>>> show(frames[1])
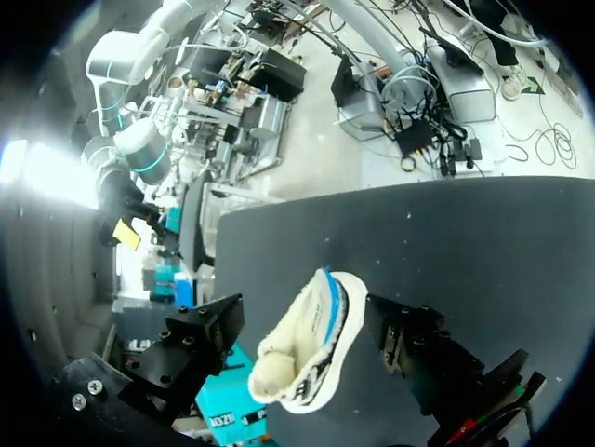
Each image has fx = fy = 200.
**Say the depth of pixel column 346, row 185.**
46.5 in

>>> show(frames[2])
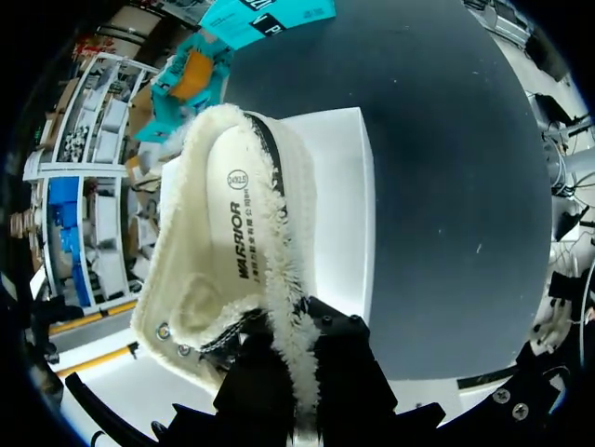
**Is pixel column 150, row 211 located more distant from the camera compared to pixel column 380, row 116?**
yes

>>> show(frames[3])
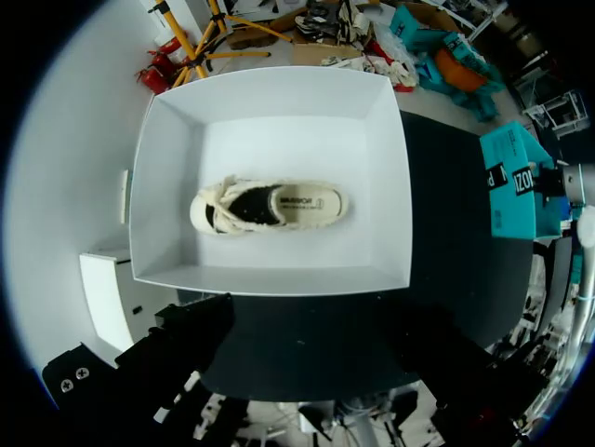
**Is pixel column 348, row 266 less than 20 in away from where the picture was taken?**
yes

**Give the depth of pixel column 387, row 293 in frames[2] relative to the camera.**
10.5 in

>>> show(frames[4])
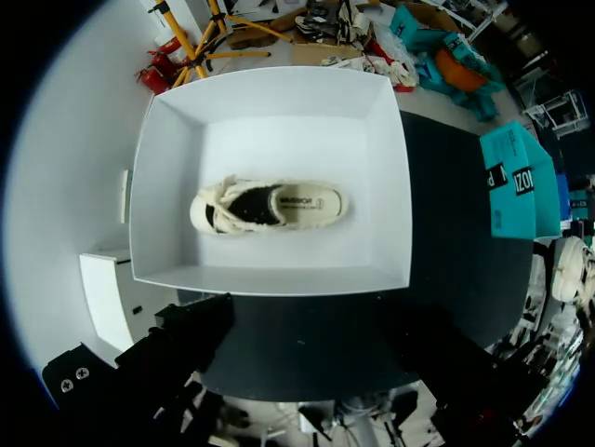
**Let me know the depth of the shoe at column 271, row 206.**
10.1 in

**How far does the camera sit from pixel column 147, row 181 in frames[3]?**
9.1 in

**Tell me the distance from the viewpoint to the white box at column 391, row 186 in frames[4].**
10.1 in

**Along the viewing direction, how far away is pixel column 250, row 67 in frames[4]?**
38.4 in

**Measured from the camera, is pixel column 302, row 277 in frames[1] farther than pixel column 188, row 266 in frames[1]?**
no

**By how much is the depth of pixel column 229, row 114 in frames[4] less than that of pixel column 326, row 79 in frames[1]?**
45.9 in

